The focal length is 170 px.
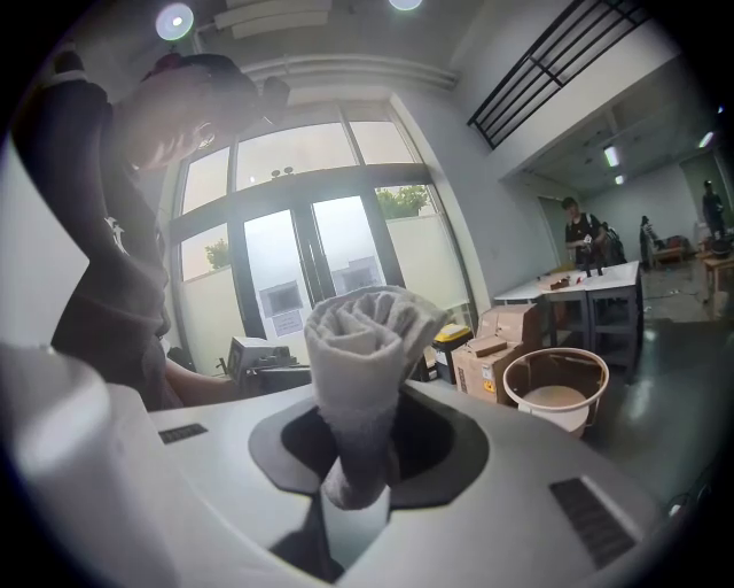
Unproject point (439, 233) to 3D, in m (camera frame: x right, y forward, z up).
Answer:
(0.908, 2.165, 0.805)

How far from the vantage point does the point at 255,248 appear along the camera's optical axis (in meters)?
1.694

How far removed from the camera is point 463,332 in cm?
163.6

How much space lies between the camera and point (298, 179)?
1.764 metres

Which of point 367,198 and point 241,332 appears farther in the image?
point 367,198

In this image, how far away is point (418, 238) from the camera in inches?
82.71

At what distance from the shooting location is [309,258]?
176.4cm

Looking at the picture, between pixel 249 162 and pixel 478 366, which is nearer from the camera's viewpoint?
pixel 478 366

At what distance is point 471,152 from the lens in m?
2.047

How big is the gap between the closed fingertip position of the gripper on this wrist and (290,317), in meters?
1.826

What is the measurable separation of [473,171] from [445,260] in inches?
55.50

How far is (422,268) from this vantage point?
6.799 feet

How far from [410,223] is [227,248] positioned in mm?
2242

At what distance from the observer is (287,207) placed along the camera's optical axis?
5.793ft

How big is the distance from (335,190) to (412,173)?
3.598 ft

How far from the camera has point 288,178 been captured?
1.730 meters

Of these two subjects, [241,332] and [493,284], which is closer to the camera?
[241,332]

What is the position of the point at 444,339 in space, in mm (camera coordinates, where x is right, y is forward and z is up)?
(717, 1616, -446)

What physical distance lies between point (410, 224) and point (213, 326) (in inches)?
104.27

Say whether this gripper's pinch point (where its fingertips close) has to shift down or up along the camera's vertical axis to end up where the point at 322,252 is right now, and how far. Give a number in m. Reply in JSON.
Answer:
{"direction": "up", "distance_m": 0.505}

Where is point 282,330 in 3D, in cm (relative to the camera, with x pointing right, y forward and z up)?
(-93.4, 169.3, -37.9)

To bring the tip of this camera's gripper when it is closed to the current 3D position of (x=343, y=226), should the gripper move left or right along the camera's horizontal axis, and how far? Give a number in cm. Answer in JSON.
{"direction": "left", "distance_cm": 31.5}

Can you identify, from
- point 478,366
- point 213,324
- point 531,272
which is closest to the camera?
point 478,366

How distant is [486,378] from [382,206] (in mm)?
2105

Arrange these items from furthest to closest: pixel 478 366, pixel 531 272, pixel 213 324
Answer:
pixel 531 272 → pixel 213 324 → pixel 478 366

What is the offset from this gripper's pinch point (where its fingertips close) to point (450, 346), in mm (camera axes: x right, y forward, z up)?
(775, 1478, -458)

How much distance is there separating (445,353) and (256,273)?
214.1 centimetres
